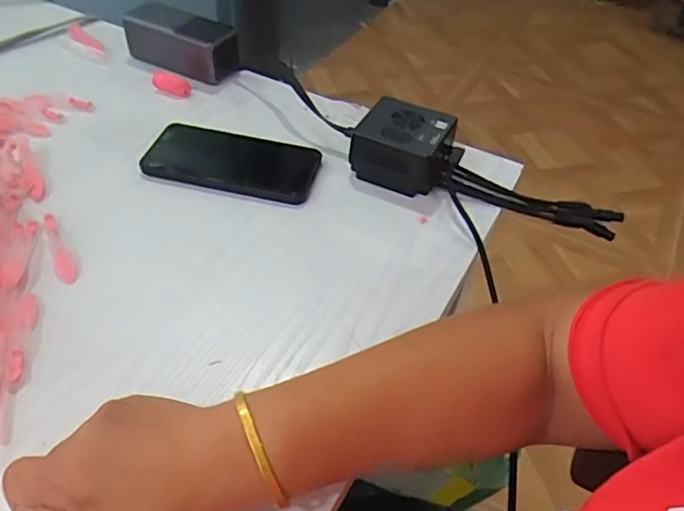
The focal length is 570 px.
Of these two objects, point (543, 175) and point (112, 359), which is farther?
point (543, 175)

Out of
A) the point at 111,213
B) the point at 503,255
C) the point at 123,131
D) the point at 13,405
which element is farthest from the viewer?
the point at 503,255

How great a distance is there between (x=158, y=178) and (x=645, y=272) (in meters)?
1.422

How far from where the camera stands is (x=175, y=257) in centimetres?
45.5

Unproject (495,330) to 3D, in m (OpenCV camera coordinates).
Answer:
(0.088, 0.043, 0.329)

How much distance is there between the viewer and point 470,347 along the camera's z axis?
0.319 m

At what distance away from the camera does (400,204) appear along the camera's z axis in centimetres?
51.1

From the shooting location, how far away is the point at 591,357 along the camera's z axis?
0.286 m

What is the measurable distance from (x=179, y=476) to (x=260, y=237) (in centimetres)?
23.6

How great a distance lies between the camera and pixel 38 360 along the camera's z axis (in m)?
0.374

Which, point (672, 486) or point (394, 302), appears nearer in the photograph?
point (672, 486)

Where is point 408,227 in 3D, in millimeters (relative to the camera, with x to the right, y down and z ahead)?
(57, -24, 491)

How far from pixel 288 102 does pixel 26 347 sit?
0.361m

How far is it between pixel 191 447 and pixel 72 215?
0.905ft

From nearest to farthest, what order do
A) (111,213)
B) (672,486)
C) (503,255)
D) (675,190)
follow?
(672,486) → (111,213) → (503,255) → (675,190)

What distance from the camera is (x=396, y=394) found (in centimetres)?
30.8

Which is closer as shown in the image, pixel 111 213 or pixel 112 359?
pixel 112 359

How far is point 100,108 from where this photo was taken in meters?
0.592

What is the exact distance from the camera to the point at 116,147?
21.48 inches

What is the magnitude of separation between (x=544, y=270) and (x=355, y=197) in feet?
3.459

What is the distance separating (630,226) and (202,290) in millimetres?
1360

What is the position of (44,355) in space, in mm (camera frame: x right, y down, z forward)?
(-203, 68, 378)

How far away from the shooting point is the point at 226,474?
0.904 feet
